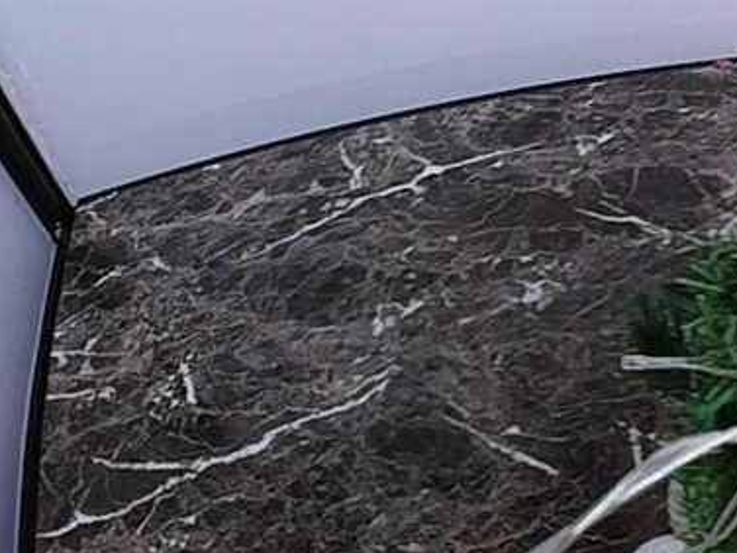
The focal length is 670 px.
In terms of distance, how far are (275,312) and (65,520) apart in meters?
0.223

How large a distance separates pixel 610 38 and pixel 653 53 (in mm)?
62

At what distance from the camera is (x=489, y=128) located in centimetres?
61.1

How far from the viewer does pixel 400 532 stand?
1.270 feet

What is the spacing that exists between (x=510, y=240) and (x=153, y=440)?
1.016ft

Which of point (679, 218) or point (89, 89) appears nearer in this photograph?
point (679, 218)

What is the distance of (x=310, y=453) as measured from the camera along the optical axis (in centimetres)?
43.3

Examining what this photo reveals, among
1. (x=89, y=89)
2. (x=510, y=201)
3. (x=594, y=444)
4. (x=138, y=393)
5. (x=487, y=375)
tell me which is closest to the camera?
(x=594, y=444)

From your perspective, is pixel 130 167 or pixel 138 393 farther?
pixel 130 167

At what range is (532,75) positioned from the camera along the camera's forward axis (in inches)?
26.30

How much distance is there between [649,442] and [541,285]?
0.145 m

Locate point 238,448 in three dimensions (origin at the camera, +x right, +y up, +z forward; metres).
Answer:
(-0.091, -0.116, 0.445)

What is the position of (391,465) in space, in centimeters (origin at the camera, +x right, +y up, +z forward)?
(1.3, -12.0, 41.7)

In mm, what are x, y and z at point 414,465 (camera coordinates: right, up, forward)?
(28, -119, 414)

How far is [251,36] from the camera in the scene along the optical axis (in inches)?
23.36

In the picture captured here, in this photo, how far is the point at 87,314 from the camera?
21.77 inches

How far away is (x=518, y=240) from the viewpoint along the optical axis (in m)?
0.518

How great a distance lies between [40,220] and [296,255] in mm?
307

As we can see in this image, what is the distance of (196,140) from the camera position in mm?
669

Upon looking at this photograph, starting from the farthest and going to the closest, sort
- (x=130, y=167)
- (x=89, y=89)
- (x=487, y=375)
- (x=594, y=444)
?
(x=130, y=167) → (x=89, y=89) → (x=487, y=375) → (x=594, y=444)

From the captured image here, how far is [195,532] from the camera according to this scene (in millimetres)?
410

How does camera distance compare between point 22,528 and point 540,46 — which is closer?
point 22,528

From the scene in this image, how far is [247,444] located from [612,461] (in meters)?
0.241
